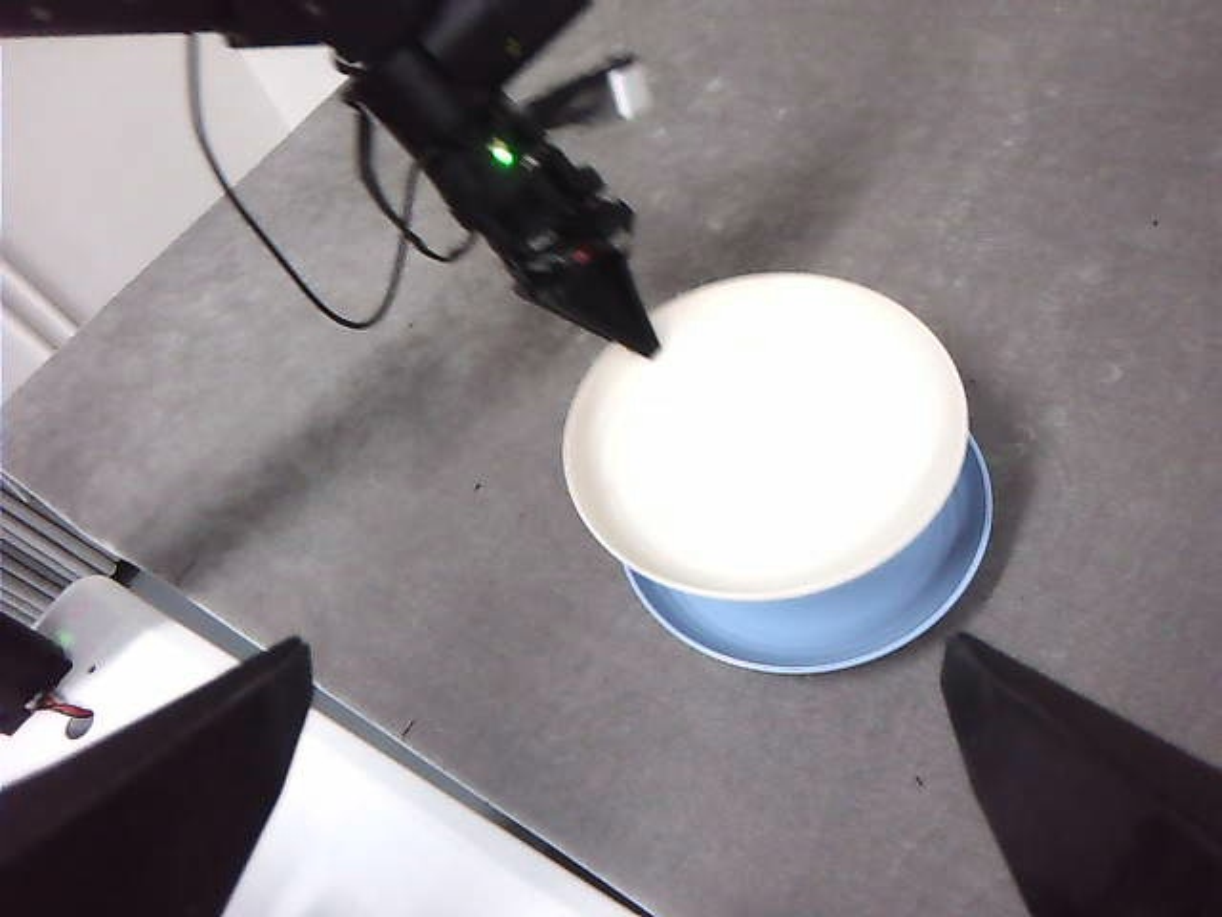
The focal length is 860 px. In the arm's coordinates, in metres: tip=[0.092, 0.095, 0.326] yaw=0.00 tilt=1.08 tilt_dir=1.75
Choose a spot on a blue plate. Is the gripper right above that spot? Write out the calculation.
Blue plate: pixel (879, 619)
Where the gripper would land: below the image
Offset right in the image ~ 0.038 m
Offset up in the image ~ 0.155 m
Image right, in the arm's axes = (cos(yaw), sin(yaw)) = (cos(0.00), sin(0.00)) = (1.000, 0.000)
Image up, in the arm's axes = (-sin(yaw), cos(yaw)) = (0.000, 1.000)
Move = offset right * image right + offset up * image up = 0.038 * (1.000, 0.000) + 0.155 * (0.000, 1.000) = (0.038, 0.155) m
Target = tip + move = (0.092, 0.095) + (0.038, 0.155) = (0.130, 0.250) m
Length of the move = sqrt(0.038**2 + 0.155**2) = 0.160 m
Lined up (within 0.02 m)? 0.160 >= 0.02, so no
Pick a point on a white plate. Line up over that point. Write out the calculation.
White plate: pixel (764, 430)
Where the gripper would land: below the image
Offset right in the image ~ 0.000 m
Offset up in the image ~ 0.233 m
Image right, in the arm's axes = (cos(yaw), sin(yaw)) = (cos(0.00), sin(0.00)) = (1.000, 0.000)
Image up, in the arm's axes = (-sin(yaw), cos(yaw)) = (0.000, 1.000)
Move = offset right * image right + offset up * image up = 0.000 * (1.000, 0.000) + 0.233 * (0.000, 1.000) = (0.000, 0.233) m
Target = tip + move = (0.092, 0.095) + (0.000, 0.233) = (0.092, 0.328) m
Length of the move = sqrt(0.000**2 + 0.233**2) = 0.233 m
Lined up before moving (within 0.02 m)? 0.233 >= 0.02, so no
